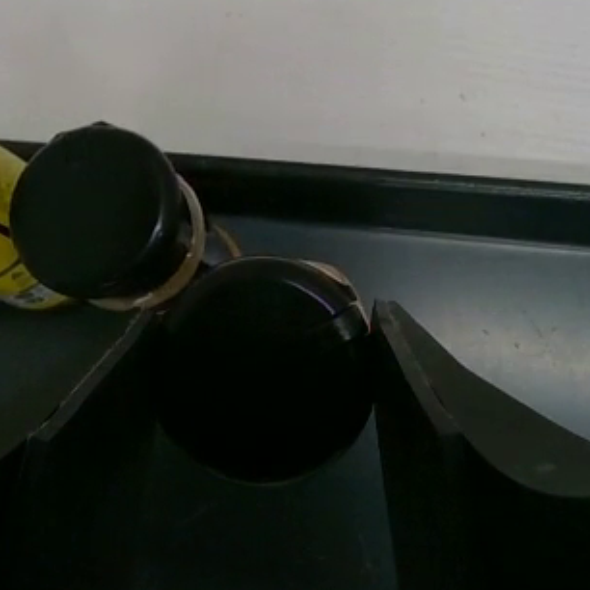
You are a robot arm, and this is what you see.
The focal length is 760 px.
Operator: What's the depth of the black cap at [97, 213] in this frame, in cm? No need to be exact.
Robot: 17 centimeters
Operator: The black cap at [97, 213]: how wide, in cm? No need to be exact.
Robot: 4 centimeters
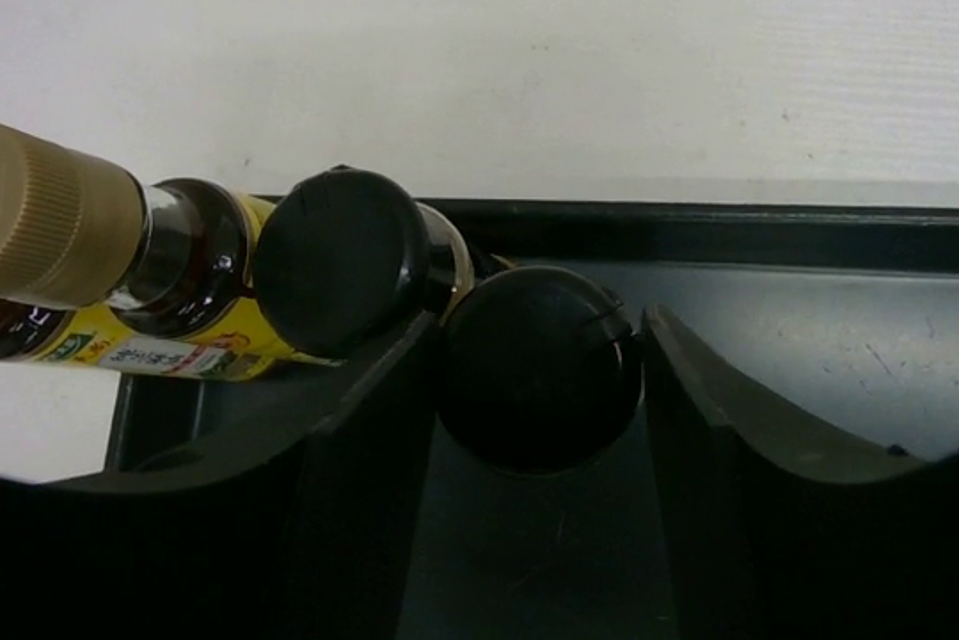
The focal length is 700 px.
Operator: What's the depth of the black cap at [542, 374] in this frame, in cm? No need to be exact.
Robot: 13 centimeters
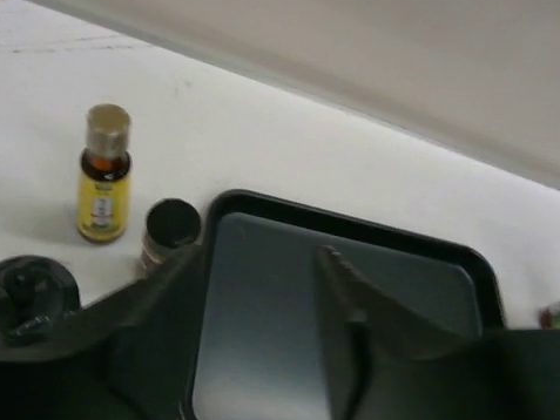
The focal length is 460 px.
Operator: What's the depth of the yellow-labelled bottle in this frame, in cm? No need to be exact.
Robot: 32 centimeters
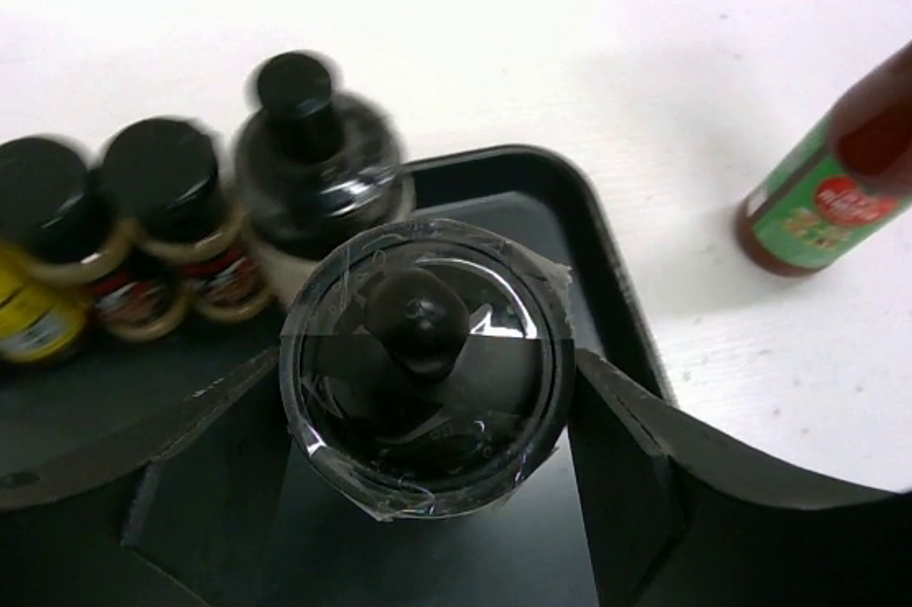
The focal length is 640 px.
Operator: What's the depth of the red bottle at [911, 125] in this frame, in cm? No need to be exact.
Robot: 23 centimeters
